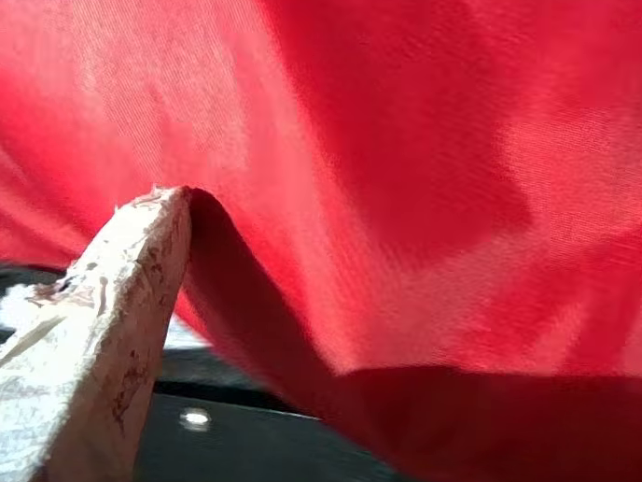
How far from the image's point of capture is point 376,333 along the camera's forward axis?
5.53 inches

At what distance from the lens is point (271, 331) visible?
0.509 feet

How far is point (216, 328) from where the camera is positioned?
161 mm

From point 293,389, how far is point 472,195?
0.069 metres

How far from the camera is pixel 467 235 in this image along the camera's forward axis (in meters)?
0.132

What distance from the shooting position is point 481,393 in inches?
5.41

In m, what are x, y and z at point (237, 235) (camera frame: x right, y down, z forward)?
(-0.020, -0.001, 0.150)

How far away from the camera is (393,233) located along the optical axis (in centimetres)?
13.3

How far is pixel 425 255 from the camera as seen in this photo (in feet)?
0.441

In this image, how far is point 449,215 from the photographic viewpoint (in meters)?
0.131

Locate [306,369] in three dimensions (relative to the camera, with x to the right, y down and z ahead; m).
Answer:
(-0.003, 0.033, 0.154)

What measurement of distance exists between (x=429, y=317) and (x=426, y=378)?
0.052 ft

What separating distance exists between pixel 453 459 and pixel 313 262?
0.198 ft

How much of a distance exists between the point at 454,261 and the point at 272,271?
0.147ft

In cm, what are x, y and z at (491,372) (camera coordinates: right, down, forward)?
(3.9, 3.0, 13.6)

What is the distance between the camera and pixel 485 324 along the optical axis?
5.27 inches
